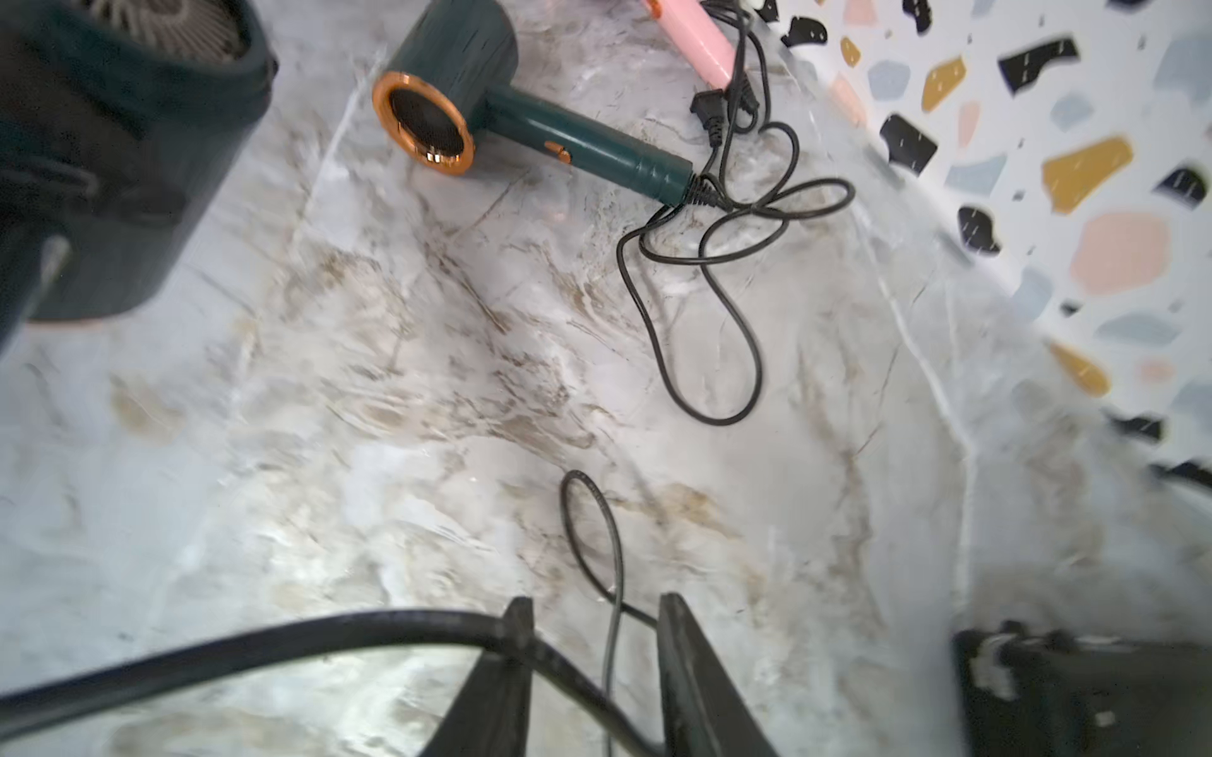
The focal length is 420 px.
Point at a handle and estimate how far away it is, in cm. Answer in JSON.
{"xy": [582, 143], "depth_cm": 32.0}
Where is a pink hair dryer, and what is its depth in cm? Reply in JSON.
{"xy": [688, 29], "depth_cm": 38.1}
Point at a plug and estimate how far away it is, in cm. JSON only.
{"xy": [709, 108], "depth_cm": 37.9}
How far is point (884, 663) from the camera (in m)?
0.272
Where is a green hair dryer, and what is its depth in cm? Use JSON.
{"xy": [444, 93], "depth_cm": 28.6}
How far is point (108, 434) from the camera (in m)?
0.267
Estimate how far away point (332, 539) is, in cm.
26.2
